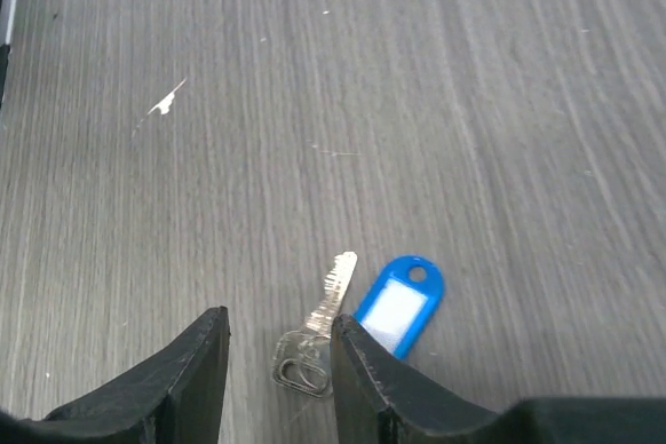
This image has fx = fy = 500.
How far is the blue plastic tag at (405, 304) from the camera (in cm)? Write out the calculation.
Real span ≈ 2.2 cm
Opposite edges: (372, 283), (429, 319)
Span in the image = √((429 - 372)² + (319 - 283)²) = 67 px
Depth = focal length · real span / span in the image = 500 · 2.2 / 67 = 16.4 cm
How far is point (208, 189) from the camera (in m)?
0.206
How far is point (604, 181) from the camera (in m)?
0.161
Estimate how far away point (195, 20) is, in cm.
24.1
